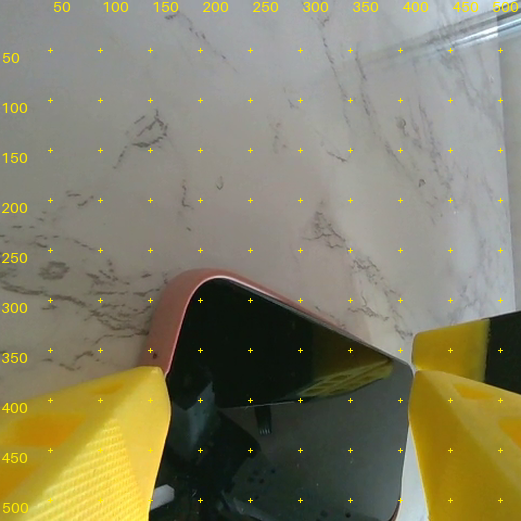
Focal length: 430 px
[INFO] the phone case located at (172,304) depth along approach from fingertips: 1.7 cm
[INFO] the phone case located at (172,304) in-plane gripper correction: Left by 2.9 cm; up by 1.1 cm
